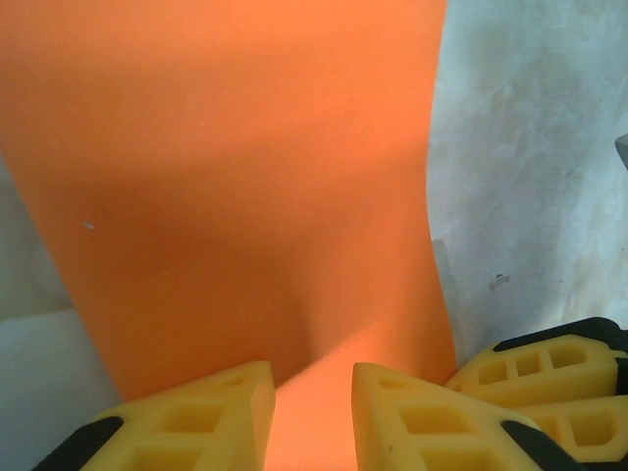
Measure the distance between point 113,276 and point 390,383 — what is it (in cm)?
5.8

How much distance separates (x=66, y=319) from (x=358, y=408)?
61mm

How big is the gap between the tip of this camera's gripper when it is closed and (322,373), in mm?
11

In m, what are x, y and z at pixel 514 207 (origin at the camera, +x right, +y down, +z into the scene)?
(0.081, -0.012, 0.149)

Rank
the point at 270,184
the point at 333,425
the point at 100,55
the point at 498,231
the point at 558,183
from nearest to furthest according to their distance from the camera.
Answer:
the point at 100,55
the point at 270,184
the point at 333,425
the point at 498,231
the point at 558,183

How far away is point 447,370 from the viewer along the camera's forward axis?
0.14m

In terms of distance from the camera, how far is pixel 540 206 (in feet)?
0.53

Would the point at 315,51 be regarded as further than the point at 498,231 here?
No

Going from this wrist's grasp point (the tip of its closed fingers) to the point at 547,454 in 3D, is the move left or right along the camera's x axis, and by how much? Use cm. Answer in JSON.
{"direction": "right", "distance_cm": 3.4}

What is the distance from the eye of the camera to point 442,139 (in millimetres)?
118

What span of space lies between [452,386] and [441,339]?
0.02 m

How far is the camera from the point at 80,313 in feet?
0.22

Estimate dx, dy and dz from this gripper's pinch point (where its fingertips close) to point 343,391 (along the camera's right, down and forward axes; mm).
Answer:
(10, 9, 16)

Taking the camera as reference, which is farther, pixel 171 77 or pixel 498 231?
pixel 498 231

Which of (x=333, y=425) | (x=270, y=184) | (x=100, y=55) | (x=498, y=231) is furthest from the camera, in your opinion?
(x=498, y=231)

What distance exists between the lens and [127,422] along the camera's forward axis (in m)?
0.06

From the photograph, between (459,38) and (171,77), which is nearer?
(171,77)

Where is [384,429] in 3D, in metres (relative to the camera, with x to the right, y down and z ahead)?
(0.012, 0.031, 0.062)

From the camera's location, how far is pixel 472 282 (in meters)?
0.14

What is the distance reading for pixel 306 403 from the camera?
0.10m

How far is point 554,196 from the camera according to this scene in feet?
0.55

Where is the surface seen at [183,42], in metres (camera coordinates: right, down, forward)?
(-0.023, -0.036, 0.070)

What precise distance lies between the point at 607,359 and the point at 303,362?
86mm

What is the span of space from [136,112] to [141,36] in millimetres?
13

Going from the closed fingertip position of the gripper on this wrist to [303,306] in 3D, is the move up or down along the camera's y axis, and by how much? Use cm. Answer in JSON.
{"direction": "up", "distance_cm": 1.7}

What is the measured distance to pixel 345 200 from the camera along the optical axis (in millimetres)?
99
